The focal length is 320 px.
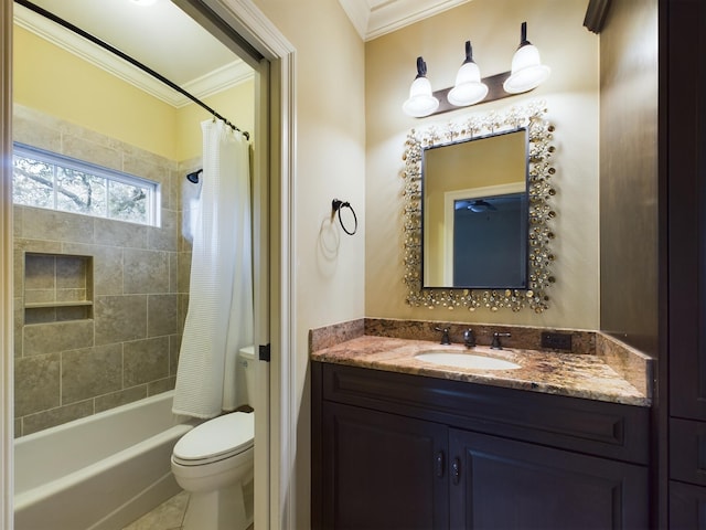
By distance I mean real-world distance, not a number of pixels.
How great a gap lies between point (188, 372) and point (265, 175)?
1309mm

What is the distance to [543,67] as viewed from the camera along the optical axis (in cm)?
137

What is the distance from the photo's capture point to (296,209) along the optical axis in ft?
4.20

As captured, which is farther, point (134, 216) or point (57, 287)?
point (134, 216)

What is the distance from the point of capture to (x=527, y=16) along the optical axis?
59.1 inches

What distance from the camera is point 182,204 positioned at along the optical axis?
8.30 feet

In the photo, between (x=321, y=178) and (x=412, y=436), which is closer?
(x=412, y=436)

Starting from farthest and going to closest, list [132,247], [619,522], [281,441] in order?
1. [132,247]
2. [281,441]
3. [619,522]

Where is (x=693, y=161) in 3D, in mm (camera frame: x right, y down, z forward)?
(846, -256, 792)

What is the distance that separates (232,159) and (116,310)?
1.29 m

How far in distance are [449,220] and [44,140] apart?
2.34 m

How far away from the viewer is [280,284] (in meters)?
1.22

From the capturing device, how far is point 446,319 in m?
1.66

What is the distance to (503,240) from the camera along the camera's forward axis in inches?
60.7

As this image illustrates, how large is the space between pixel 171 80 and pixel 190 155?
0.55 meters

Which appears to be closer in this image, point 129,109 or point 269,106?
point 269,106

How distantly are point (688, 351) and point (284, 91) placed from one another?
1474 mm

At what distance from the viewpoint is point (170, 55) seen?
214 centimetres

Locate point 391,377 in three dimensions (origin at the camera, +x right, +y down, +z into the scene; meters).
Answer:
(0.15, 0.43, 1.22)

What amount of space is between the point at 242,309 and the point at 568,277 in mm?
1764

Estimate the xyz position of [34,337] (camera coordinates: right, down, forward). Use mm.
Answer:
(-1789, 406, 1791)

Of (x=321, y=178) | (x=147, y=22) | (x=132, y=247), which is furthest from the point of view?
(x=132, y=247)

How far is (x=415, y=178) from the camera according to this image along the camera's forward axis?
173cm
